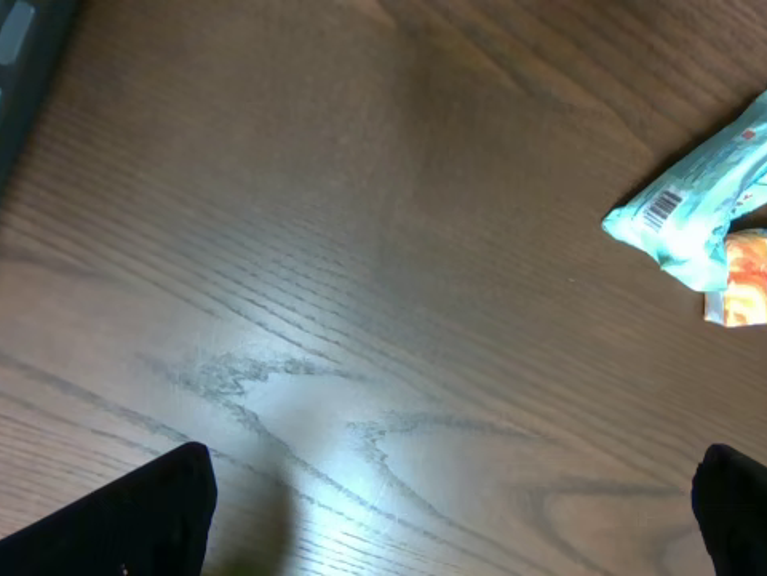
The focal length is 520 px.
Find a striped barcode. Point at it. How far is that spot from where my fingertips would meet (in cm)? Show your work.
Where the fingertips would meet: at (448, 473), depth ≈ 9.5 cm
Striped barcode: at (667, 200), depth ≈ 27.8 cm
Forward = object depth - fingertip depth = 27.8 - 9.5 = 18.3 cm
Right of the fingertips ≈ 11.6 cm
Down from the fingertips ≈ -8.1 cm
Total distance = √(forward² + right² + down²) = √(18.3² + 11.6² + (-8.1)²) = 23.1 cm
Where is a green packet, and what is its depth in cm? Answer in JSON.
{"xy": [766, 160], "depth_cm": 26.1}
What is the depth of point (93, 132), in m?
0.262
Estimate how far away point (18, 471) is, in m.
0.287
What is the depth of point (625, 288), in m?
0.311
